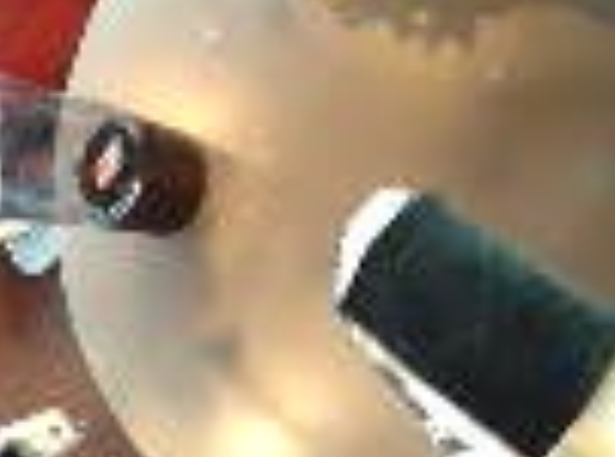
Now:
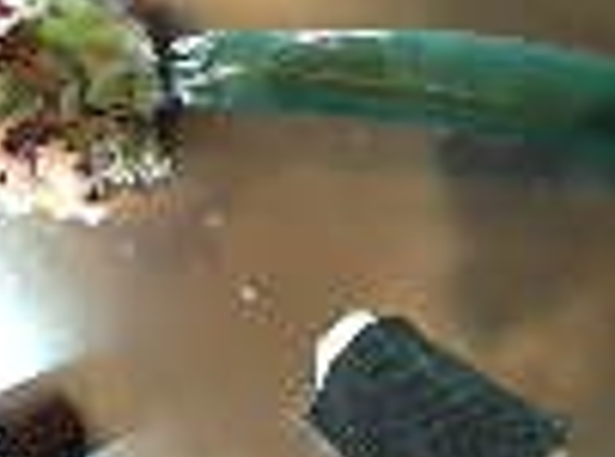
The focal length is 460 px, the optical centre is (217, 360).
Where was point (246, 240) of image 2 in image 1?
[504, 41]
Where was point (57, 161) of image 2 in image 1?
out of view
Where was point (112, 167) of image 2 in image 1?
out of view
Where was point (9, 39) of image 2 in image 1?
out of view
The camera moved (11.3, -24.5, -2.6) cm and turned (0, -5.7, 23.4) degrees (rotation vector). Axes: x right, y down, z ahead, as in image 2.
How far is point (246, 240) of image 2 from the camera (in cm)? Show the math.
Same point in image 1: (504, 41)
Lens distortion: too large to triangulate
Estimated depth ≈ 27.9 cm
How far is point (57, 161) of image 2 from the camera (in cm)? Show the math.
Same point in image 1: out of view, so can't triangulate
Estimated depth ≈ 25.5 cm
